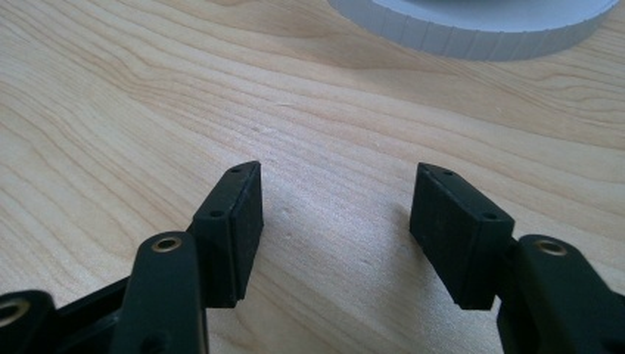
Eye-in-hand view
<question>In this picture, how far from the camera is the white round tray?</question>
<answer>~0.137 metres.</answer>
